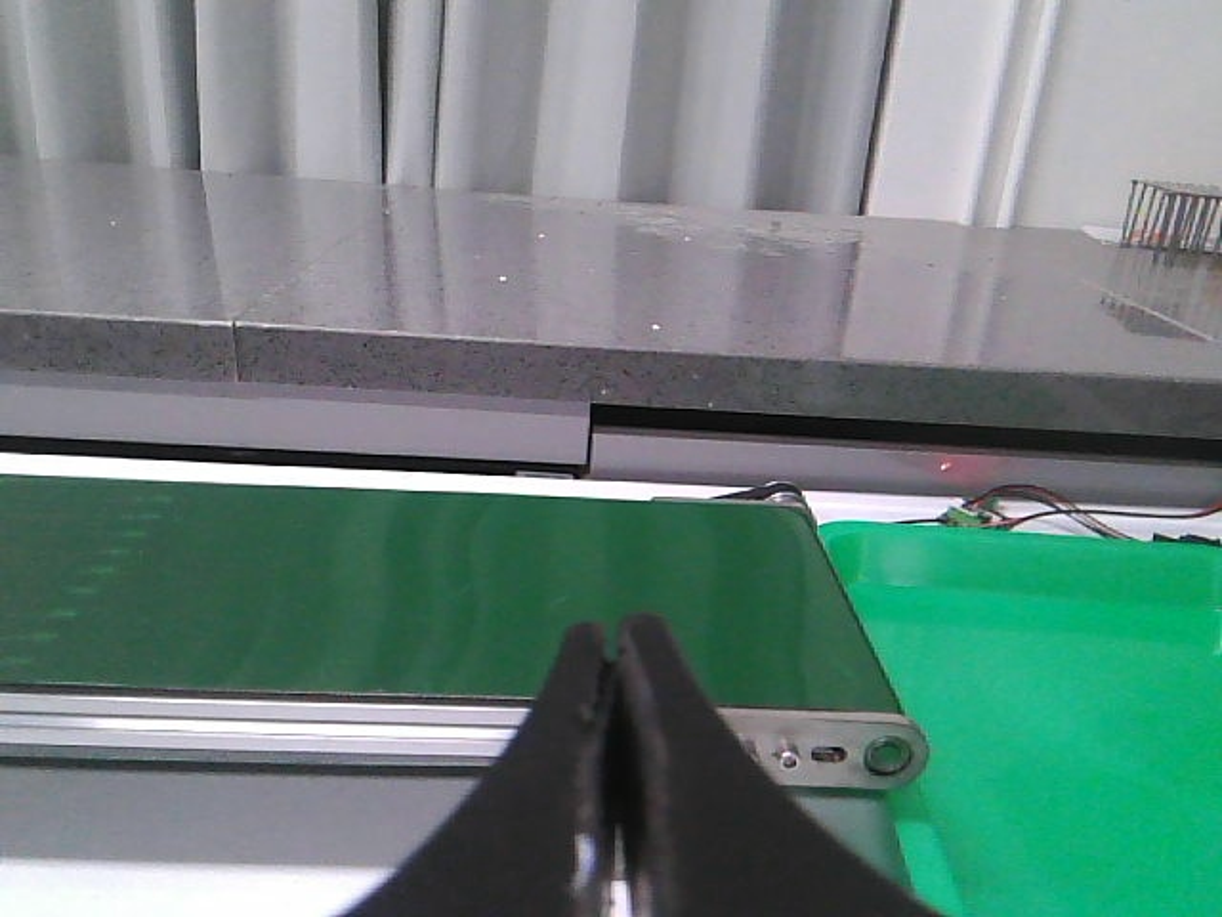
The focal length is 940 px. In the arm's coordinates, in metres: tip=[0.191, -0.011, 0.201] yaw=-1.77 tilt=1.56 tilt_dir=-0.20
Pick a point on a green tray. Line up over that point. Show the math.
Green tray: pixel (1054, 660)
Spot straight below the gripper: below the image
Offset right in the image ≈ 0.228 m
Offset up in the image ≈ 0.305 m
Image right, in the arm's axes = (cos(yaw), sin(yaw)) = (cos(-1.77), sin(-1.77)) = (-0.198, -0.980)
Image up, in the arm's axes = (-sin(yaw), cos(yaw)) = (0.980, -0.198)
Move = offset right × image right + offset up × image up = 0.228 × (-0.198, -0.980) + 0.305 × (0.980, -0.198) = (0.254, -0.284) m
Goal = tip + move = (0.191, -0.011) + (0.254, -0.284) = (0.445, -0.295) m
Distance to move = √(0.254² + (-0.284)²) = 0.381 m
Lined up already (within 0.02 m)? 0.381 ≥ 0.02, so no
